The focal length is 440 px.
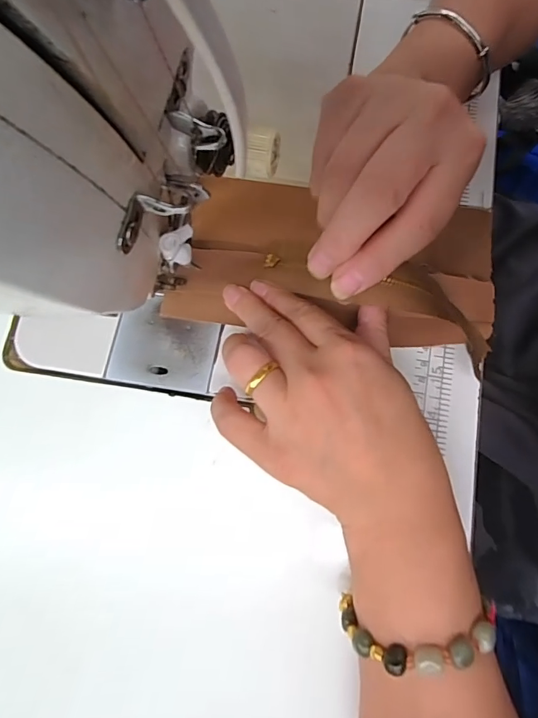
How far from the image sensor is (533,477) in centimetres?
34.5

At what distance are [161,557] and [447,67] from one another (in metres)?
0.478

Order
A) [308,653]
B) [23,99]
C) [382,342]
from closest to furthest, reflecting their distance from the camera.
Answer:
[23,99]
[382,342]
[308,653]

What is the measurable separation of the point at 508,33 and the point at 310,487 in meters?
0.291

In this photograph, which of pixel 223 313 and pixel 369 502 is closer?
pixel 369 502

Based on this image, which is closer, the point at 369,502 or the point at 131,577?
the point at 369,502

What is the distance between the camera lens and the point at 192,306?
28.8cm

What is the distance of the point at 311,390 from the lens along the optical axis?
8.58 inches

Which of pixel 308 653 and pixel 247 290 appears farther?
pixel 308 653

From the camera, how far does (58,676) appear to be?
15.59 inches

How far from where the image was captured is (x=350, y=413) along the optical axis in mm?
216

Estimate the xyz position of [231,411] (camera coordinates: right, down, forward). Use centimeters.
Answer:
(-1.6, 2.3, 23.8)

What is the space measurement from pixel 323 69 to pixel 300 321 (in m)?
0.195

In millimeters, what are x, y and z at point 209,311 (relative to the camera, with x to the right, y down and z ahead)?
(-35, -34, 287)

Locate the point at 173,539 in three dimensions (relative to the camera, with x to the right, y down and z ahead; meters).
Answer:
(-0.086, 0.166, 0.493)

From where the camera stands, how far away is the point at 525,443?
1.169 feet

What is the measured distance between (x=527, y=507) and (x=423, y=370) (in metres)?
0.165

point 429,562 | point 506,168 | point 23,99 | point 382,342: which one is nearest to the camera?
point 23,99

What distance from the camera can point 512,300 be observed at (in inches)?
16.79

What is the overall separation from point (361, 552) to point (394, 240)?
0.148 meters

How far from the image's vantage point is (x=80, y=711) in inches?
15.02

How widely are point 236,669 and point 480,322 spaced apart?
357mm

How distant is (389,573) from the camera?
0.716ft
